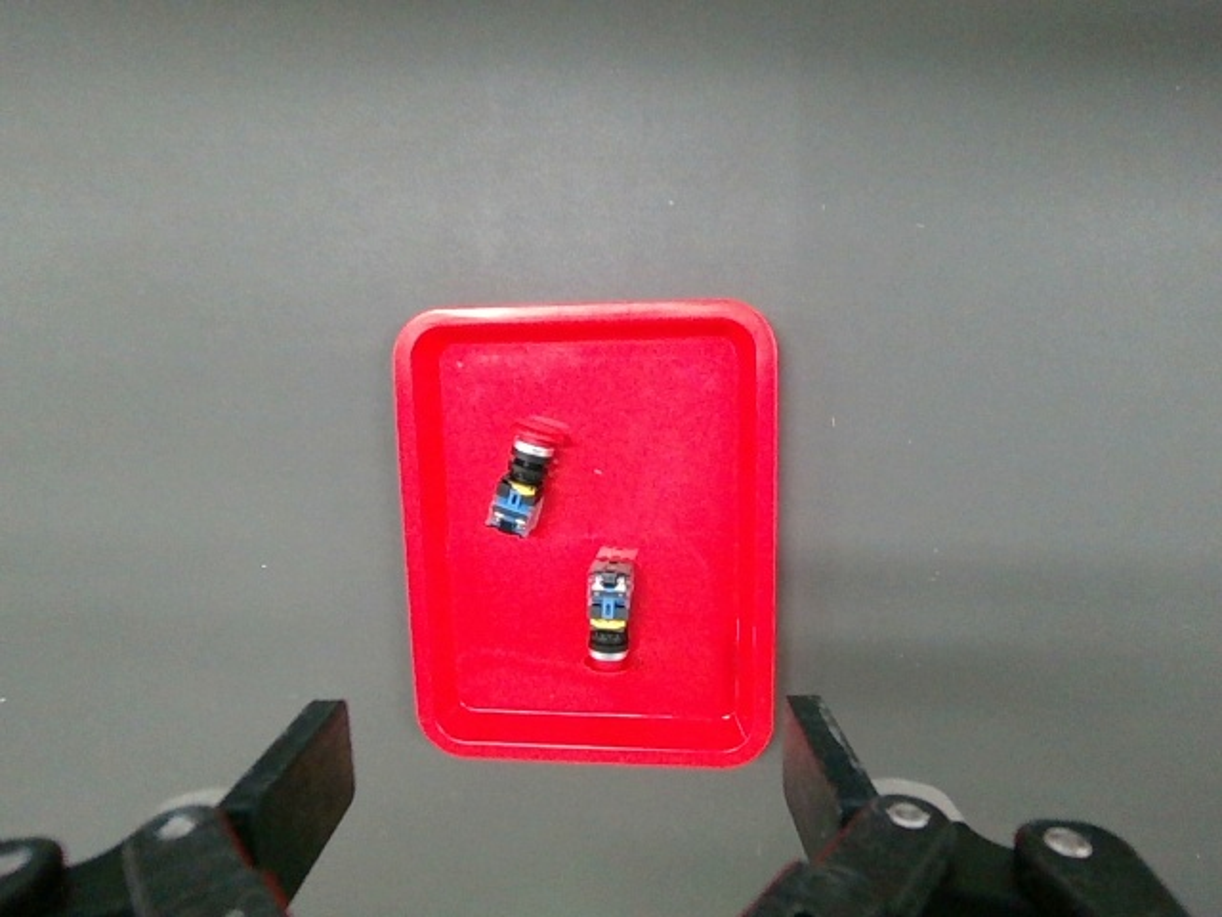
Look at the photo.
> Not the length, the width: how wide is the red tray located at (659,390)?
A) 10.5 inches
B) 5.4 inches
A
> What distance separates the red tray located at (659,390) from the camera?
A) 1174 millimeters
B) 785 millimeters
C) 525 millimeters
C
